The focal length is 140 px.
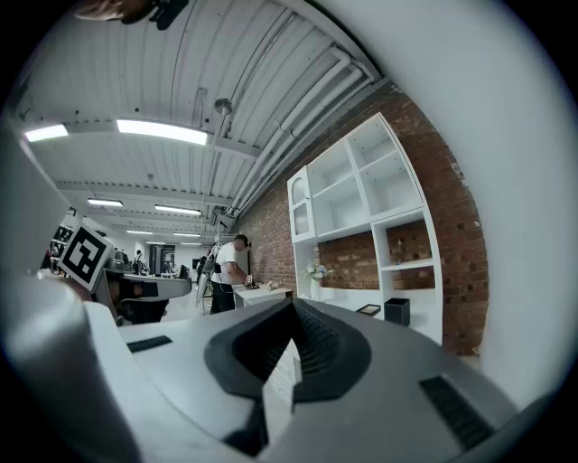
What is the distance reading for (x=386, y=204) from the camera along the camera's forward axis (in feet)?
2.567

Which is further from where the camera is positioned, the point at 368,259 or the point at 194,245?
the point at 194,245

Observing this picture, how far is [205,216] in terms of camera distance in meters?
3.930

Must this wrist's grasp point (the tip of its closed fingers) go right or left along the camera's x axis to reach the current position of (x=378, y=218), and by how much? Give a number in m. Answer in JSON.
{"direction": "right", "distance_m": 0.452}

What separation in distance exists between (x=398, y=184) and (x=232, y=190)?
10.273 feet

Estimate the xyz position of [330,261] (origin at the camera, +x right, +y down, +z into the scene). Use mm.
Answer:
(357, 269, 1204)

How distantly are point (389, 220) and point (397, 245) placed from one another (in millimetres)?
311

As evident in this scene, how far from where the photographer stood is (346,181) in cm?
82.2

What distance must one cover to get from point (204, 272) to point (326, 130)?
7.726 feet

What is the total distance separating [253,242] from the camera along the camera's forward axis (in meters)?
2.805

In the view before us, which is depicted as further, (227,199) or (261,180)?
(227,199)

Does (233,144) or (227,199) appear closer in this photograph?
(233,144)

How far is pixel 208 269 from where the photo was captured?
1600 millimetres

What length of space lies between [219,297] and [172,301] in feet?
7.337

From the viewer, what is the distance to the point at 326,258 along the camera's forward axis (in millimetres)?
1248

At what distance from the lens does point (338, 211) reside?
1.107 meters

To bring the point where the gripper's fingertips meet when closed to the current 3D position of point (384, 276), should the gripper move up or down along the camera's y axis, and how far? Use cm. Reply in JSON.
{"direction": "down", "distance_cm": 17.6}

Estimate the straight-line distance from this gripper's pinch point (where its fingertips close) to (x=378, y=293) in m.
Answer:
0.942

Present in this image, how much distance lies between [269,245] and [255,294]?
873 millimetres

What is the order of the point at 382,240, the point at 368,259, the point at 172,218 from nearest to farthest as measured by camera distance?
the point at 382,240 → the point at 368,259 → the point at 172,218

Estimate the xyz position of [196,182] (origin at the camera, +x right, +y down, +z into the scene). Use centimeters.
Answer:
(-201.9, -106.1, 244.4)

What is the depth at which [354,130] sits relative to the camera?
0.736m

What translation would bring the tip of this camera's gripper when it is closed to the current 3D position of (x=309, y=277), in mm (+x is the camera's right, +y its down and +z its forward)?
(165, 352, 1087)

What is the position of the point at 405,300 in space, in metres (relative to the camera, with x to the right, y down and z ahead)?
(0.479, 0.289, 0.442)

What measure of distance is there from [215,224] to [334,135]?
156.02 inches

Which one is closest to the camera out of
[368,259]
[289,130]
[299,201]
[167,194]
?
[368,259]

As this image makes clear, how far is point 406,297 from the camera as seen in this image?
611 mm
